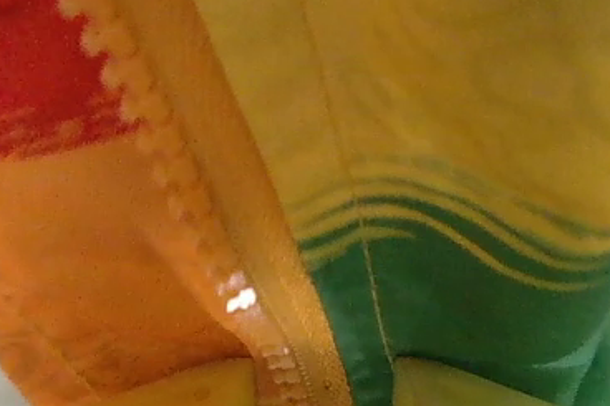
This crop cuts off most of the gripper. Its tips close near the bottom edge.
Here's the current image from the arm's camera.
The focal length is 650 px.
(1) Under 0.08 meters from my fingertips to the zipper teeth @ [171, 158]? Return a boolean.
Solution: True
